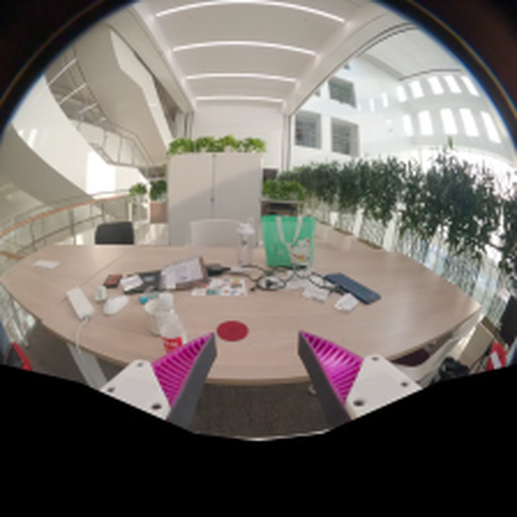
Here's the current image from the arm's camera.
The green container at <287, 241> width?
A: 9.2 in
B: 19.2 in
A
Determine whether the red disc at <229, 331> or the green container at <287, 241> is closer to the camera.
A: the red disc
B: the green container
A
